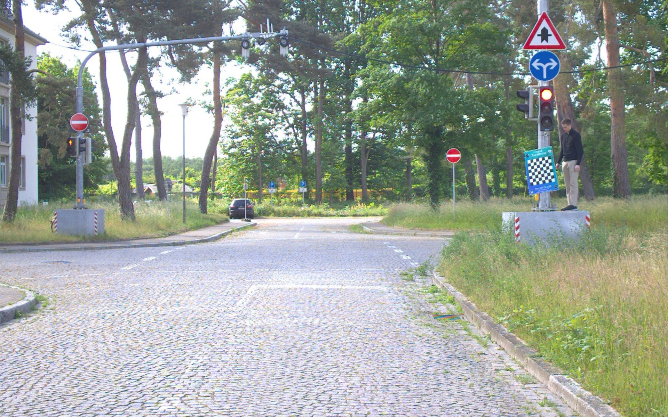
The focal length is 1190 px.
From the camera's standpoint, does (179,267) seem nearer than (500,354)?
No

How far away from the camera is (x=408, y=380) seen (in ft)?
33.1

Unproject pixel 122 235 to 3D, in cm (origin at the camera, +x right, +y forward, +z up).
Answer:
(-720, 4098, -106)

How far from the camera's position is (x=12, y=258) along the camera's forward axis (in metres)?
29.5

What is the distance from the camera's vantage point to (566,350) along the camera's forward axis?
34.9 feet

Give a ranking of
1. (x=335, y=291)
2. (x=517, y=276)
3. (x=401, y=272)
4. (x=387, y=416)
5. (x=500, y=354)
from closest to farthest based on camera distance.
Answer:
(x=387, y=416) < (x=500, y=354) < (x=517, y=276) < (x=335, y=291) < (x=401, y=272)

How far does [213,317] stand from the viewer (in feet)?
48.0

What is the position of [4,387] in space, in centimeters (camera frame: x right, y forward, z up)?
(-273, 993, -152)

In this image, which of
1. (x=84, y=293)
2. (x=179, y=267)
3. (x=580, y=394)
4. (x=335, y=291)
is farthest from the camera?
(x=179, y=267)

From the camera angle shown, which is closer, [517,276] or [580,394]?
[580,394]

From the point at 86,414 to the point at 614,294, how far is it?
17.2 feet

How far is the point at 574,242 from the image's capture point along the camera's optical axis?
20840mm

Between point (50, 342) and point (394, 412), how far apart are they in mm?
5449

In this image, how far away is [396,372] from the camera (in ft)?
34.3

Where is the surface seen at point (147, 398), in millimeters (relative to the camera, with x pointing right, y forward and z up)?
(-1386, 8970, -1451)

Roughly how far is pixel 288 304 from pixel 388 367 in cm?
594

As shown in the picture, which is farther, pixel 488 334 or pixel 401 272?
pixel 401 272

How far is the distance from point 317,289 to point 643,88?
26687 millimetres

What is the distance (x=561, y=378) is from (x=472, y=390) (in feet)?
2.65

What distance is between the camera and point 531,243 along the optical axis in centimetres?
2220

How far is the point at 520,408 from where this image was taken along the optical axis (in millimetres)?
9141

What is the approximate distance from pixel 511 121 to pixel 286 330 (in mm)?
39613

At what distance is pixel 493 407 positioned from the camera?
897 centimetres
